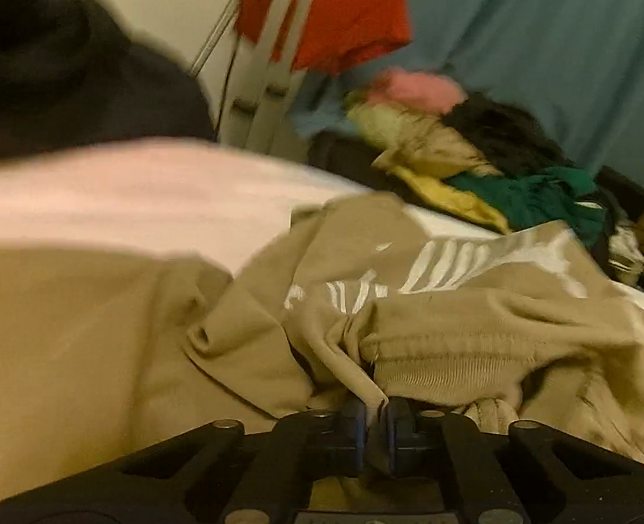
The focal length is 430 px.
Next: depth of point column 631, row 74 minus depth of the pastel bedspread near column 83, row 189. Use inches. Return JSON.
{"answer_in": 31.9}

Next: depth of point column 221, row 3 minus depth of point column 475, row 134. Use inches. Return JSON.
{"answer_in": 9.7}

Next: depth of point column 29, row 173 minus depth of the crumpled tan garment near column 430, row 328. Use inches. Return JSON.
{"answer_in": 3.0}

